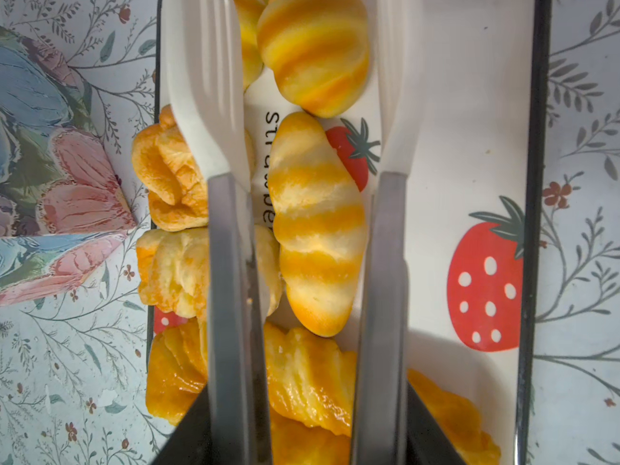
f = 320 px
<question>Relative to where the hand is now, is the tray at [484, 118] left or right?</question>
<answer>The lateral correction needed for the tray at [484, 118] is to the right.</answer>
<question>how much to move the arm left or right and up or down so it lines up with the long braided loaf at [300, 391]
Give it in cm.</question>
<answer>Centering the claw on the long braided loaf at [300, 391] means moving it 0.3 centimeters left and 9.1 centimeters down.</answer>
<question>If the end effector travels 7 centimeters straight along where it's pointed, does it stop short of the striped croissant at [317, 221]? Reply YES or NO.</question>
<answer>YES</answer>
<question>Gripper-frame vertical error to the tray at [484, 118] in cm?</question>
<answer>On the wrist cam picture, the tray at [484, 118] is away from where the fingers aim, vertically, by 4.4 centimeters up.</answer>
